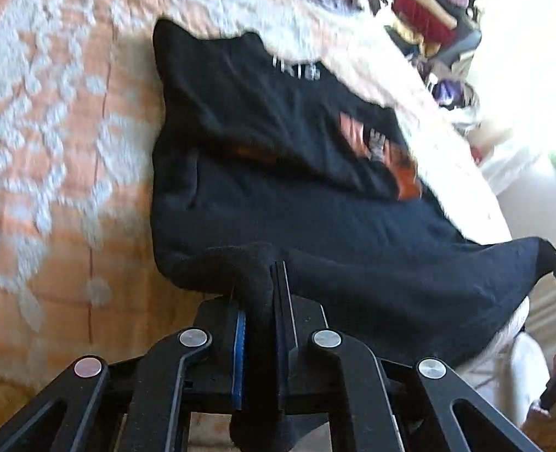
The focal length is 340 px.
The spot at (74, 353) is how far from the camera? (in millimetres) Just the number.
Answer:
164
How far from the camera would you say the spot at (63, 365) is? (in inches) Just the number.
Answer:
6.1
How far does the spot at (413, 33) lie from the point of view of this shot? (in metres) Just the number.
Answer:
1.653
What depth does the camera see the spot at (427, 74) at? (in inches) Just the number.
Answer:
62.0
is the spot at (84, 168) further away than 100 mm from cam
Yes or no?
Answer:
Yes.
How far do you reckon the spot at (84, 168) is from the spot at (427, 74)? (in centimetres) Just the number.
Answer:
183.9
